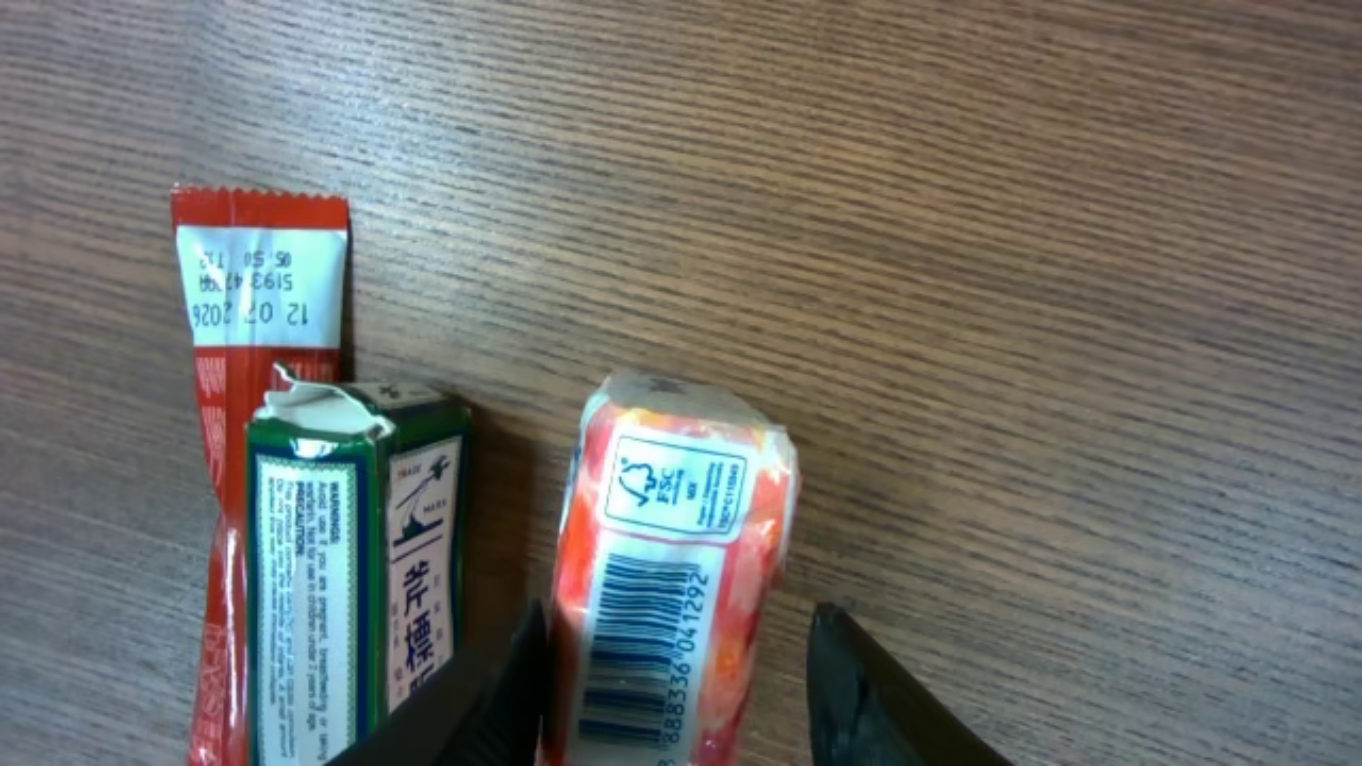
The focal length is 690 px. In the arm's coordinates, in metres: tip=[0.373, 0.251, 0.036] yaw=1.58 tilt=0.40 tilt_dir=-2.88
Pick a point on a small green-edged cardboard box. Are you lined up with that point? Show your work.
Small green-edged cardboard box: pixel (356, 445)
Where the gripper would land: (673, 634)
Error right in the picture ≈ -0.054 m
Error up in the picture ≈ 0.022 m
Picture right, in the arm's axes = (cos(yaw), sin(yaw)) = (cos(1.58), sin(1.58)) = (-0.009, 1.000)
Picture up, in the arm's axes = (-sin(yaw), cos(yaw)) = (-1.000, -0.009)
Move = error right · picture right + error up · picture up = -0.054 · (-0.009, 1.000) + 0.022 · (-1.000, -0.009) = (-0.022, -0.054) m
Goal = tip + move = (0.373, 0.251) + (-0.022, -0.054) = (0.351, 0.197) m
Distance to move = √((-0.022)² + (-0.054)²) = 0.058 m
Lined up (within 0.02 m)? 0.058 ≥ 0.02, so no
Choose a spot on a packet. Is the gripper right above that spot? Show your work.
Packet: pixel (684, 475)
Where the gripper would land: (673, 634)
Error right in the picture ≈ 0.002 m
Error up in the picture ≈ 0.024 m
Picture right, in the arm's axes = (cos(yaw), sin(yaw)) = (cos(1.58), sin(1.58)) = (-0.009, 1.000)
Picture up, in the arm's axes = (-sin(yaw), cos(yaw)) = (-1.000, -0.009)
Move = error right · picture right + error up · picture up = 0.002 · (-0.009, 1.000) + 0.024 · (-1.000, -0.009) = (-0.024, 0.002) m
Goal = tip + move = (0.373, 0.251) + (-0.024, 0.002) = (0.349, 0.253) m
Distance to move = √((-0.024)² + 0.002²) = 0.024 m
Lined up (within 0.02 m)? 0.024 ≥ 0.02, so no
